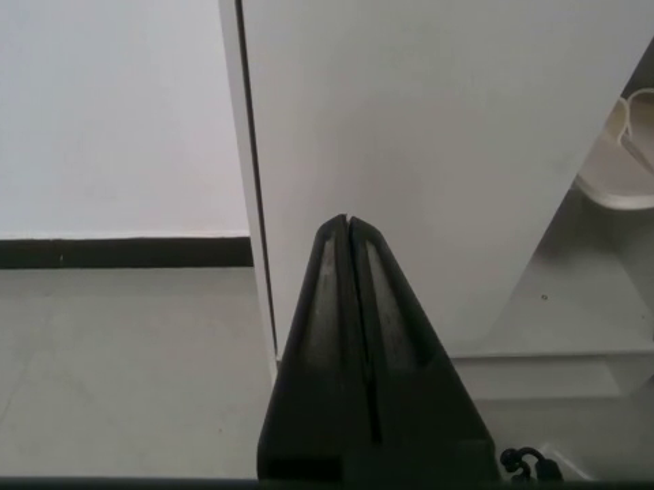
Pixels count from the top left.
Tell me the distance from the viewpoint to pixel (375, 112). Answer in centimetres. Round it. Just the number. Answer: 29
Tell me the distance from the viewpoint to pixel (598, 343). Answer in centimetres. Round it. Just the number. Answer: 56
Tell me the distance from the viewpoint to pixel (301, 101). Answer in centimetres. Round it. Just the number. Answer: 28
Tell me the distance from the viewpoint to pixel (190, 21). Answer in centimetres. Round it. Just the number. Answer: 51
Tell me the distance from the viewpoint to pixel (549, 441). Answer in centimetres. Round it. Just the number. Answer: 62
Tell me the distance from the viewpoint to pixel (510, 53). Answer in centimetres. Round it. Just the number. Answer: 27
